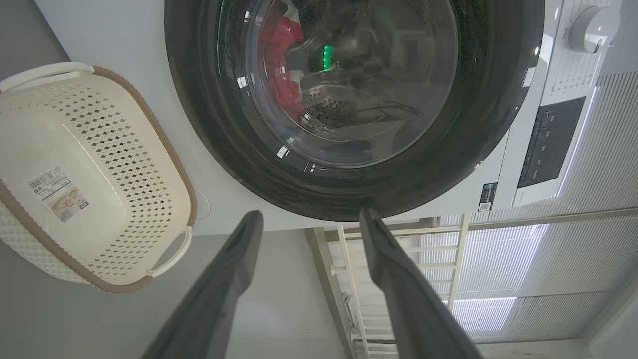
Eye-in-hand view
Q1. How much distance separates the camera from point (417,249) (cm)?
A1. 164.3cm

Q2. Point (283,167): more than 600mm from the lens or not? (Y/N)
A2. N

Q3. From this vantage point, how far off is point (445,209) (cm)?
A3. 42.8cm

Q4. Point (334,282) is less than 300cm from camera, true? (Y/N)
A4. Y

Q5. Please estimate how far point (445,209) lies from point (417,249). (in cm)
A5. 134.2cm

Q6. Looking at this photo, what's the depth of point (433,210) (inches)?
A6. 16.9in

